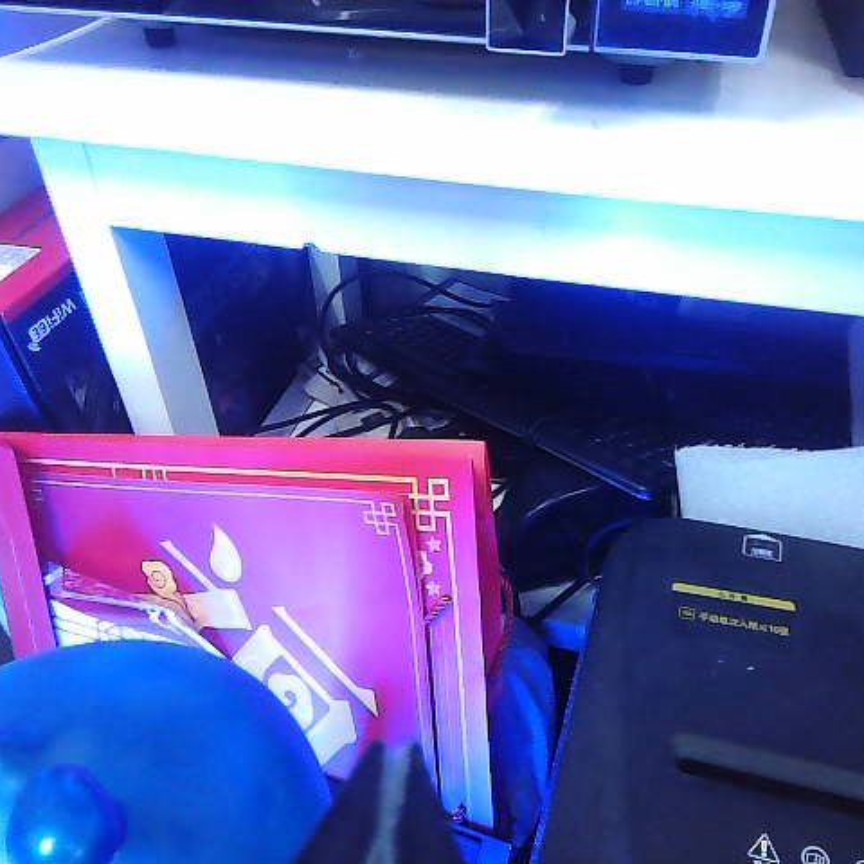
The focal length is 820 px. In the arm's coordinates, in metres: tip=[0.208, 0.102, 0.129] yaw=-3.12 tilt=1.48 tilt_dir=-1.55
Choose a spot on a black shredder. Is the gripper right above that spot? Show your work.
Black shredder: pixel (819, 704)
Where the gripper would land: below the image
Gap right in the image ≈ 0.182 m
Gap up in the image ≈ 0.208 m
Image right, in the arm's axes = (cos(yaw), sin(yaw)) = (cos(-3.12), sin(-3.12)) = (-1.000, -0.022)
Image up, in the arm's axes = (-sin(yaw), cos(yaw)) = (0.022, -1.000)
Move = gap right * image right + gap up * image up = 0.182 * (-1.000, -0.022) + 0.208 * (0.022, -1.000) = (-0.177, -0.212) m
New position = tip + move = (0.208, 0.102) + (-0.177, -0.212) = (0.031, -0.110) m
Length of the move = sqrt((-0.177)^2 + (-0.212)^2) = 0.276 m
Lined up (within 0.02 m)? 0.276 >= 0.02, so no
